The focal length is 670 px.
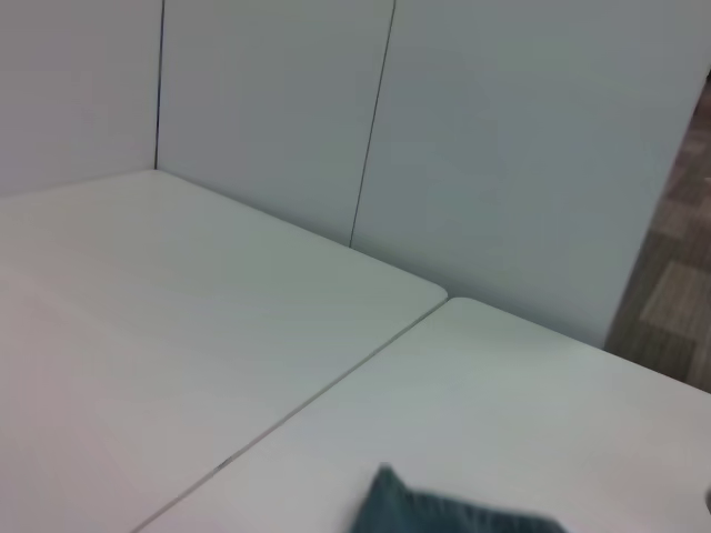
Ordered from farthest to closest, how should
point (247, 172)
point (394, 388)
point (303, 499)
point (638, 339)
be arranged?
1. point (638, 339)
2. point (247, 172)
3. point (394, 388)
4. point (303, 499)

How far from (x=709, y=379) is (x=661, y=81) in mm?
1535

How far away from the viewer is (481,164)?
0.877 m

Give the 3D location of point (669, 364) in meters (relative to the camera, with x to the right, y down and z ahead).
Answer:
(0.959, 0.285, 2.039)

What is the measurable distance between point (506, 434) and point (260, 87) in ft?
2.034

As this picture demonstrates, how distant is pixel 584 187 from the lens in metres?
0.826

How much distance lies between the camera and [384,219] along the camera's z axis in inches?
38.28

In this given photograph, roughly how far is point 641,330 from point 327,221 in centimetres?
156.3

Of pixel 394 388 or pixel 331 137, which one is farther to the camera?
pixel 331 137

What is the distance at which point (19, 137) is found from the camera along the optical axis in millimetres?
911

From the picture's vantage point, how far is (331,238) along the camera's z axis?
102.9 centimetres

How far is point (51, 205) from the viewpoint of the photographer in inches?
37.56

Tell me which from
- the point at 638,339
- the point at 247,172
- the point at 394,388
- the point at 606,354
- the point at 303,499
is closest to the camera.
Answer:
the point at 303,499

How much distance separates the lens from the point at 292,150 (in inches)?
39.90

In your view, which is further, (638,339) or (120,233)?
(638,339)

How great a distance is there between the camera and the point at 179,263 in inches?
33.88

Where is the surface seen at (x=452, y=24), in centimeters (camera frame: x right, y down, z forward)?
(12.9, -30.1, 83.7)

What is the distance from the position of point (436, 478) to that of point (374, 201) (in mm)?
479

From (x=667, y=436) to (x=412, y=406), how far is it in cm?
26.6

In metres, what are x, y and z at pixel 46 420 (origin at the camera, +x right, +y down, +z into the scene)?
(-0.249, 0.125, 0.564)

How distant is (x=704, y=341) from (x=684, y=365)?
23.1 centimetres

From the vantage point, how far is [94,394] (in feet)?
1.979
